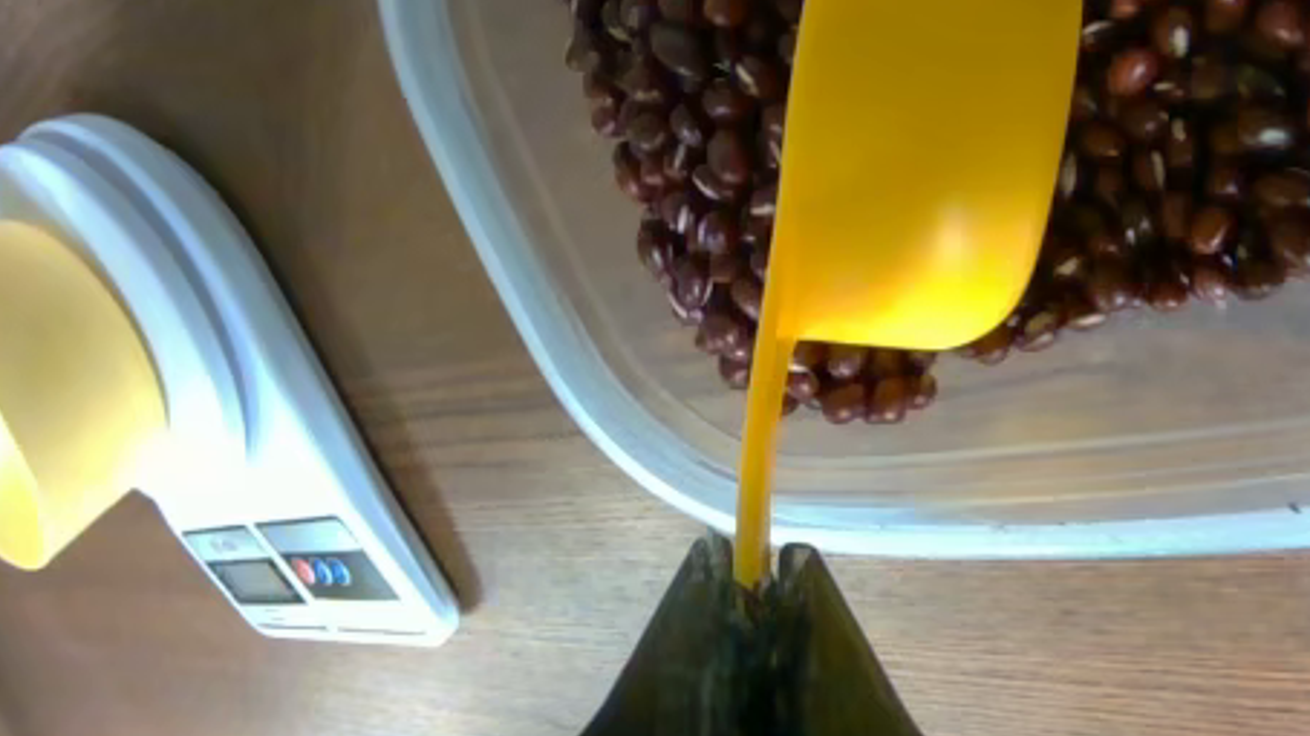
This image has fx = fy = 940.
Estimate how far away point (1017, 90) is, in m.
0.102
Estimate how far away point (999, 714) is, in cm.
22.6
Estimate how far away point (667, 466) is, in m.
0.138
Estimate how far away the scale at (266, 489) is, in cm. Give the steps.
Physical size ≈ 21.7 cm
Edge pixels: (45, 122), (364, 641)
Size in the image = √((364 − 45)² + (641 − 122)²) = 609 px
Depth = focal length × physical size ÷ size in the image = 940 × 21.7 ÷ 609 = 33.5 cm
